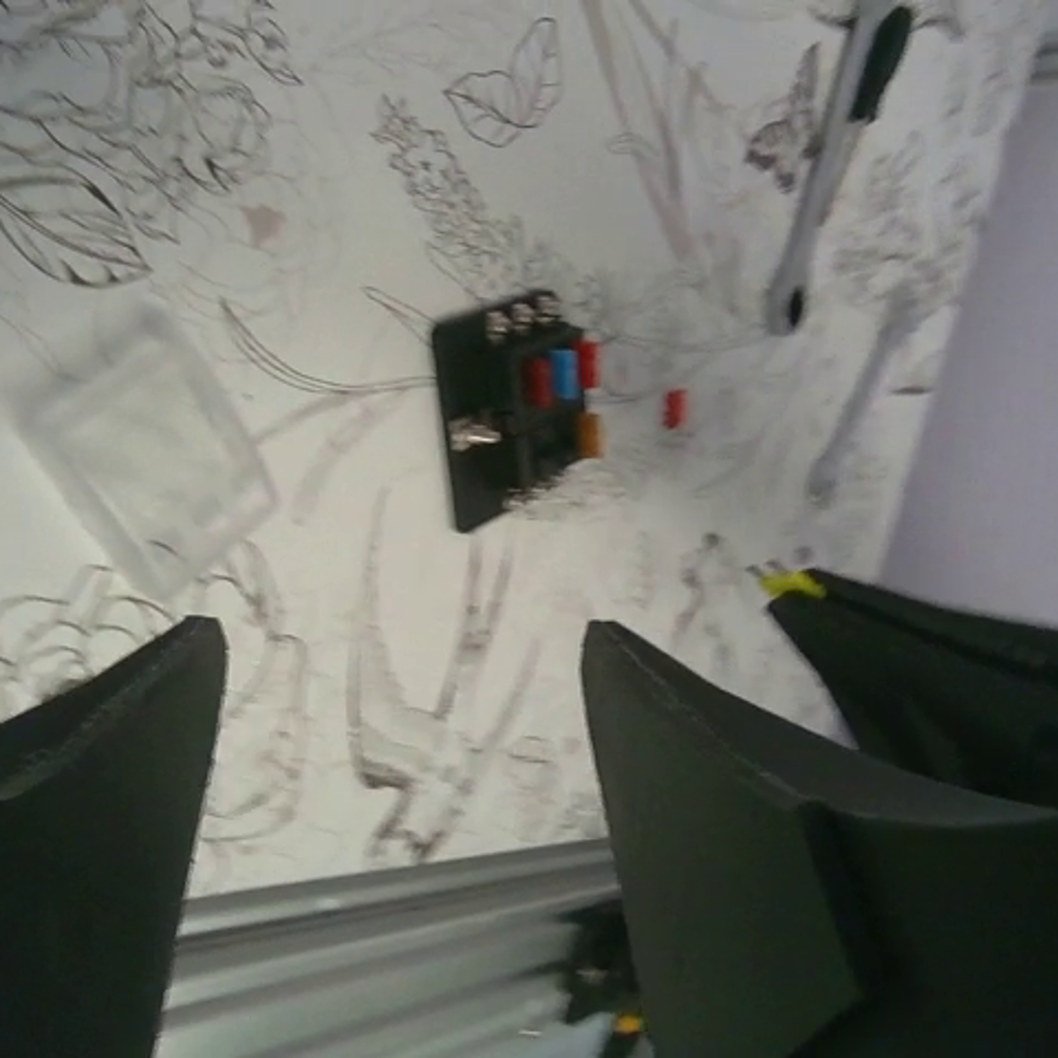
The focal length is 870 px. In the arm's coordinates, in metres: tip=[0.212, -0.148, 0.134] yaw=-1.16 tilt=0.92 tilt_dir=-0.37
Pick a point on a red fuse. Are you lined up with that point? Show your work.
Red fuse: at (677, 402)
Spot straight below the gripper: (72, 502)
Error right in the picture ≈ 0.317 m
Error up in the picture ≈ 0.001 m
Picture right, in the arm's axes = (cos(yaw), sin(yaw)) = (cos(-1.16), sin(-1.16)) = (0.399, -0.917)
Picture up, in the arm's axes = (-sin(yaw), cos(yaw)) = (0.917, 0.399)
Move = error right × picture right + error up × picture up = 0.317 × (0.399, -0.917) + 0.001 × (0.917, 0.399) = (0.127, -0.290) m
New position = tip + move = (0.212, -0.148) + (0.127, -0.290) = (0.339, -0.438) m
Length of the move = √(0.127² + (-0.290)²) = 0.317 m
Lined up (within 0.02 m)? 0.317 ≥ 0.02, so no
